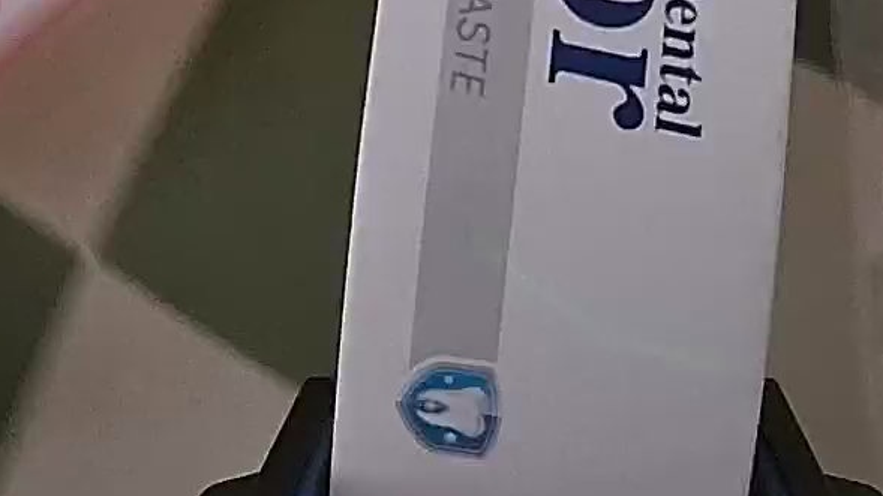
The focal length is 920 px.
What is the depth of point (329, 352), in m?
0.135
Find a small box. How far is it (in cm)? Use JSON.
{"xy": [574, 111], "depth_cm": 9.5}
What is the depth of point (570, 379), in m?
0.092
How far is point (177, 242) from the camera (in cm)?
13.8
